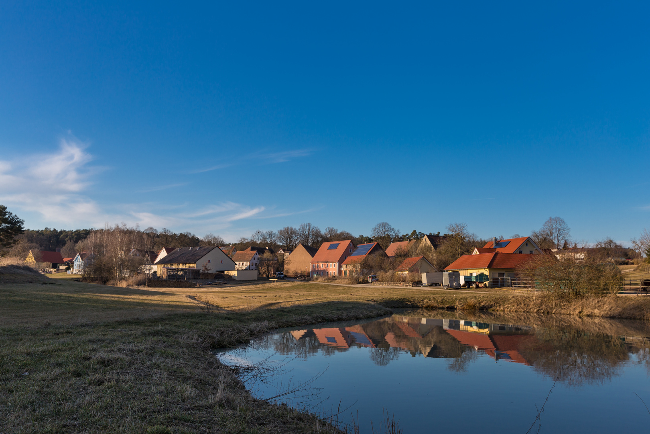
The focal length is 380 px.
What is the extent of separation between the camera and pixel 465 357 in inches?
570

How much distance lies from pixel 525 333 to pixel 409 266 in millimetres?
35078

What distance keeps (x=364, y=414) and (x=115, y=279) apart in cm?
4623

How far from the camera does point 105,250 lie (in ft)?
177

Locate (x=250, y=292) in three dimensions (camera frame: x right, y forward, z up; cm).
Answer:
(-845, 4294, -854)

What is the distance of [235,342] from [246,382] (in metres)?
5.44

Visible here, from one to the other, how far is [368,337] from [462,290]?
2495 centimetres

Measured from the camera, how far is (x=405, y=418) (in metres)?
8.25

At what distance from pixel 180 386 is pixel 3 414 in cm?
276

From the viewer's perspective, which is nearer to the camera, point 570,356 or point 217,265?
point 570,356

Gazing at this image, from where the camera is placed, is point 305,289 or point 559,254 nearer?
point 559,254

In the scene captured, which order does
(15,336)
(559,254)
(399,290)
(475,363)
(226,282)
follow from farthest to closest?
(226,282)
(399,290)
(559,254)
(475,363)
(15,336)

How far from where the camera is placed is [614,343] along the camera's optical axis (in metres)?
16.7

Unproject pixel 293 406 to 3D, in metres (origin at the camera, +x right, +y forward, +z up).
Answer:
(-0.70, 8.37, -4.19)

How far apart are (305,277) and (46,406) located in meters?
70.1

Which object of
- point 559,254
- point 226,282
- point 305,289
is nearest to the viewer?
point 559,254

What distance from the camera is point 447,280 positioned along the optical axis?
1726 inches

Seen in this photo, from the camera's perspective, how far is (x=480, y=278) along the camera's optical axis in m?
44.0

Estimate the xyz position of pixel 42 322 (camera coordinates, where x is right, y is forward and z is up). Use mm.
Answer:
(-10199, 13672, -3791)

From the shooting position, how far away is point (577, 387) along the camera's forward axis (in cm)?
1053

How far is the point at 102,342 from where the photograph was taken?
415 inches

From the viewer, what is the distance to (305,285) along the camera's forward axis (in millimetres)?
52344

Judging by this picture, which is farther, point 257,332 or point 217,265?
point 217,265
